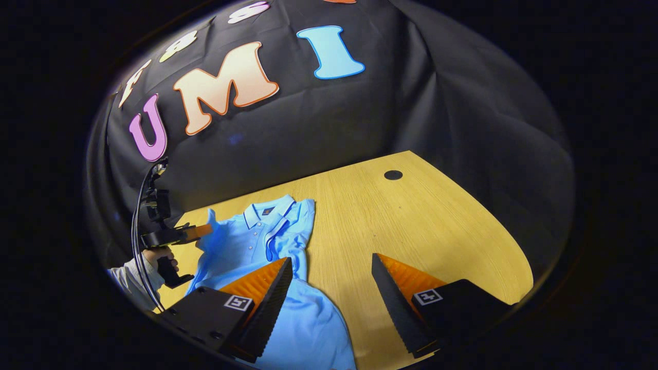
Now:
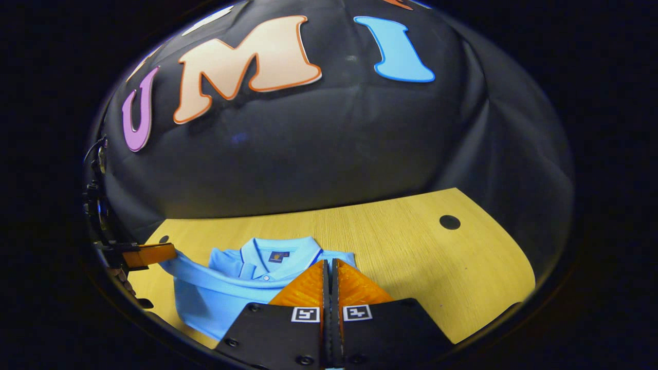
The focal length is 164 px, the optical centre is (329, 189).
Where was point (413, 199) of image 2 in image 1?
[367, 163]
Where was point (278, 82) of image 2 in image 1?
[252, 98]
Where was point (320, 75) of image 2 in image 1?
[277, 88]
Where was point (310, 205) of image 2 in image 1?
[290, 177]
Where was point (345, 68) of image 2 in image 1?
[294, 78]
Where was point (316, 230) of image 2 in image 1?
[294, 192]
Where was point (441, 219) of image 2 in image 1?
[386, 173]
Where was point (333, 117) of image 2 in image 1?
[291, 115]
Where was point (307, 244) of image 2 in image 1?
[286, 199]
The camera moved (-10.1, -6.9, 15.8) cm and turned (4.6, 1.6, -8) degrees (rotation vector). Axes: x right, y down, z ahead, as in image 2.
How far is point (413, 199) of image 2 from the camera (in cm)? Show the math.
In image 1: (367, 163)
Lens distortion: too large to triangulate
Estimated depth ≈ 40.9 cm
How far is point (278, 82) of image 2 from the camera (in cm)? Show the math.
In image 1: (252, 98)
Lens distortion: too large to triangulate
Estimated depth ≈ 24.9 cm
